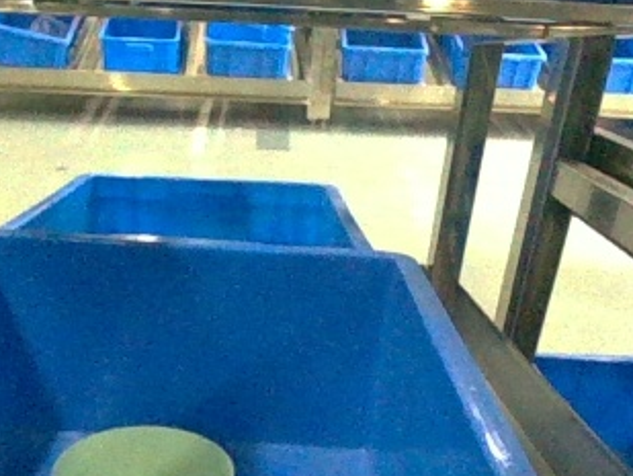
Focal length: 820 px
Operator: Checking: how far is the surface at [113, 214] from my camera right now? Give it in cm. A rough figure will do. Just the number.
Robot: 103
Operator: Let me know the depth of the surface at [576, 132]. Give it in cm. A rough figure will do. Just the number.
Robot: 96
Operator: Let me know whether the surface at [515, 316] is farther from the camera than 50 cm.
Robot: yes
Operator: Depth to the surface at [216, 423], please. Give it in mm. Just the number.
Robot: 659
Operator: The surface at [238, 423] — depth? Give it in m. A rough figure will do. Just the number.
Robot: 0.66
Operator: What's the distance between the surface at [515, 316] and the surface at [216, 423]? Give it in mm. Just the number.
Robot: 523
